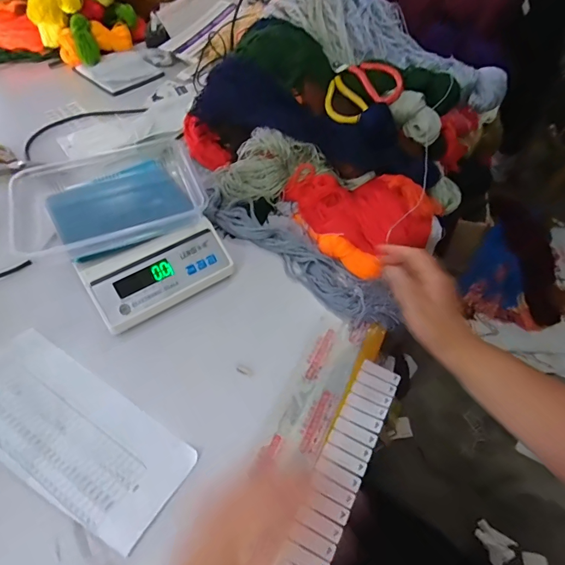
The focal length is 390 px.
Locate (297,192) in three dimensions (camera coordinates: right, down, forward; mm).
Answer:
(24, -143, 620)

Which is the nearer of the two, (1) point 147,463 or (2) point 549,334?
(1) point 147,463

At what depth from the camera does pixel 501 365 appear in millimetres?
398

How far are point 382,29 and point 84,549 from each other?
2.663 ft

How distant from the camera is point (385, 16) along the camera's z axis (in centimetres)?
64.4

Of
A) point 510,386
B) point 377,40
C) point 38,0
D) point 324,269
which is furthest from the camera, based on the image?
point 38,0

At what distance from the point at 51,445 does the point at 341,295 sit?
39.3 centimetres

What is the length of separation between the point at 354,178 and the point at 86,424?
0.497m

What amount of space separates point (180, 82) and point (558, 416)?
3.043 ft

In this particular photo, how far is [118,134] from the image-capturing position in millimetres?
771

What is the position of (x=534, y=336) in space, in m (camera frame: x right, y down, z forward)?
(0.770, 0.166, 1.192)

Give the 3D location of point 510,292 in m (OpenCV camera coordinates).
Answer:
(0.715, 0.030, 1.220)

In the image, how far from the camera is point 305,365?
1.642 feet

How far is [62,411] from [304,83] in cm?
56.8

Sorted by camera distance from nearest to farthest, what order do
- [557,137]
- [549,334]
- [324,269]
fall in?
[324,269] < [549,334] < [557,137]

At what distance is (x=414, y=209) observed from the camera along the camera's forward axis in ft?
1.755

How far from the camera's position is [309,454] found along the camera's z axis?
433 mm

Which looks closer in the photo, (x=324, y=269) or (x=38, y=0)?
(x=324, y=269)

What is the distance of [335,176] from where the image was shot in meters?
0.614

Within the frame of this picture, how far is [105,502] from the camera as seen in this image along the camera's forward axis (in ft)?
1.300

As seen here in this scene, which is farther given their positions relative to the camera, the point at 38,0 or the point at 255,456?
the point at 38,0

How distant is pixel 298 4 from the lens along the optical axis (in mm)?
669

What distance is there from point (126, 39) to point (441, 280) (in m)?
0.969
